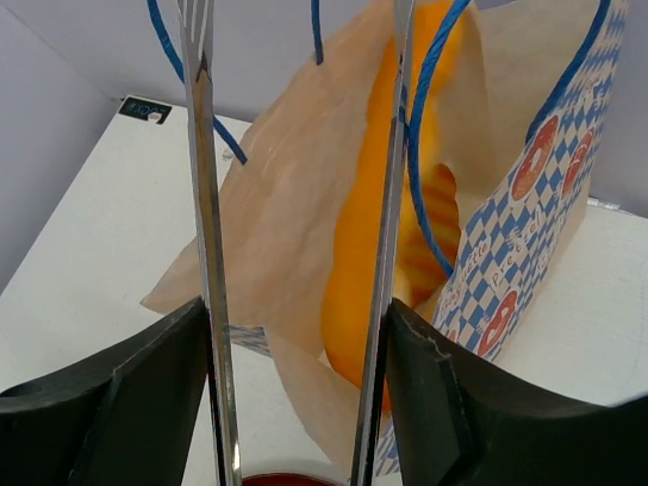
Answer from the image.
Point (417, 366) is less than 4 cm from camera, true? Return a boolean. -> false
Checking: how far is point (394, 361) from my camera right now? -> Approximately 12.4 cm.
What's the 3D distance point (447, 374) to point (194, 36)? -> roughly 13.1 cm
